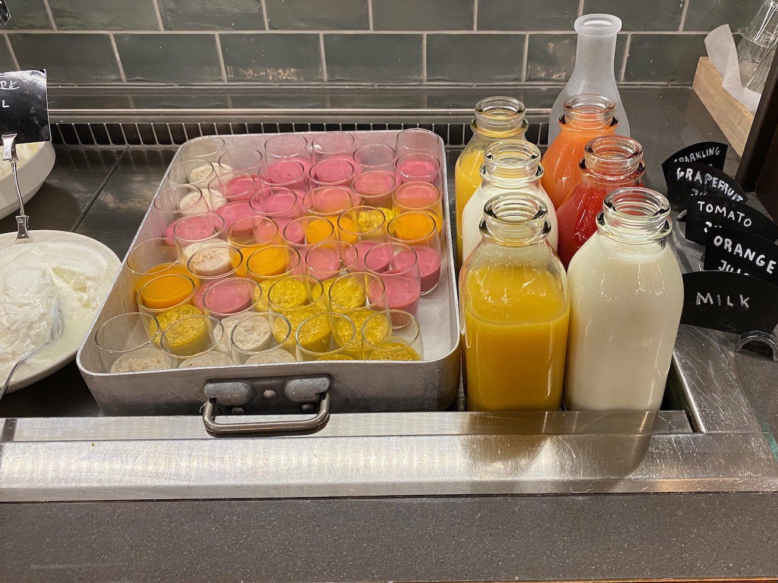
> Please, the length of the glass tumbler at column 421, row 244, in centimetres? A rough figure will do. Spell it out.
Nine centimetres.
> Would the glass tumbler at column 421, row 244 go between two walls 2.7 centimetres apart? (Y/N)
N.
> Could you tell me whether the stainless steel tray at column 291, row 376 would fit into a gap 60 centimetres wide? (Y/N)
Y.
